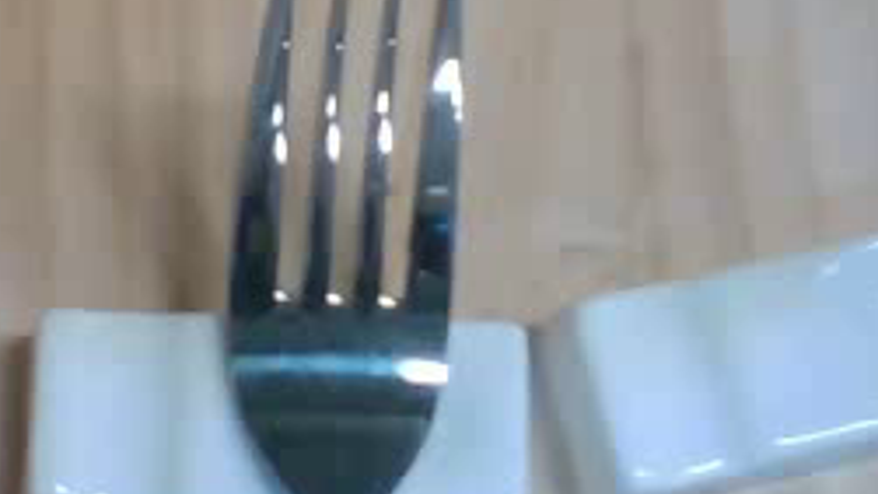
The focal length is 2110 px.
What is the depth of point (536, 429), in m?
0.319
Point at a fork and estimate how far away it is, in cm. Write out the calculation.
Position in the image: (337, 376)
Endpoints: (241, 411), (429, 422)
Apparent size = √((429 − 241)² + (422 − 411)²) = 188 px
True size ≈ 2.7 cm
Distance = focal length × true size ÷ apparent size = 2110 × 2.7 ÷ 188 = 30.3 cm
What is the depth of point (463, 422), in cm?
30.6
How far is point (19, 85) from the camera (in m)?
0.331
